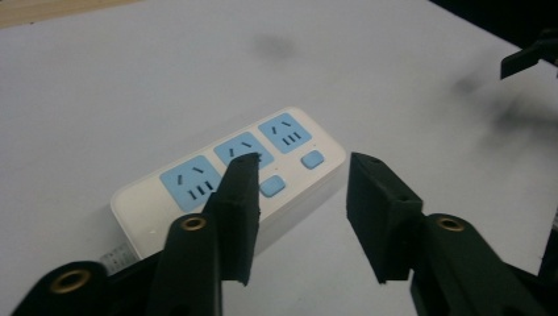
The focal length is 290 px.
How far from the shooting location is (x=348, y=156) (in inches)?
10.72

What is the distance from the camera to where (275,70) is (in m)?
0.33

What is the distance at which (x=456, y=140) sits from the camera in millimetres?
319

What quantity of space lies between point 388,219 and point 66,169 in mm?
233

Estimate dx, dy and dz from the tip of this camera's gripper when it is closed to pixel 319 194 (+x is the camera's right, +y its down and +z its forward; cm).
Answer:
(2.4, 2.4, 12.8)

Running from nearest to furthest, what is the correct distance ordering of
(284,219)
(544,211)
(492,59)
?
(284,219) < (544,211) < (492,59)

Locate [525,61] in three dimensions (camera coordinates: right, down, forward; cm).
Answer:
(28.1, -10.9, 32.0)

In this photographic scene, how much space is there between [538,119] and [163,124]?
0.47 m

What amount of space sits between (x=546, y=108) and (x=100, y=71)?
1.859 ft

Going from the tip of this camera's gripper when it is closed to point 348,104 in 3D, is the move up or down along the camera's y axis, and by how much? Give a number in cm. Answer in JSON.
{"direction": "up", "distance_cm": 6.6}

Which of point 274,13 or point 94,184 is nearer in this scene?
point 94,184

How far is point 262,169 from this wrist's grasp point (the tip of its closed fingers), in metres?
0.10

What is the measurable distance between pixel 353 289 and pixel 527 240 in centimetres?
18.1

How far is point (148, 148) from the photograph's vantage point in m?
0.24

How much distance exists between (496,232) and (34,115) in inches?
16.18

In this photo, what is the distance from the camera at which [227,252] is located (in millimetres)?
76

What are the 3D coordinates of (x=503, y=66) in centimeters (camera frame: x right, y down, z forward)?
(26.0, -10.5, 32.5)

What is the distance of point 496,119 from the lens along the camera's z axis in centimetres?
36.0

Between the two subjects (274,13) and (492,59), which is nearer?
(274,13)

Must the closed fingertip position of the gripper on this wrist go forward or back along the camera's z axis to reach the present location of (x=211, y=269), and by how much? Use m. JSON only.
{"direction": "back", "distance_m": 0.057}

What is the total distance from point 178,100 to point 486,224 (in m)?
0.31

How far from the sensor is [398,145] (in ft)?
0.97

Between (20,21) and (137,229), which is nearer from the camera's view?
(137,229)

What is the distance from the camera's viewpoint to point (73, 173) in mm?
211

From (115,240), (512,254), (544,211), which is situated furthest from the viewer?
(544,211)

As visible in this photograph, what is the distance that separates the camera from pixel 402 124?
0.32 metres

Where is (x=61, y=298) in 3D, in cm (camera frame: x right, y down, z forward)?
(-3.9, 2.5, 5.1)
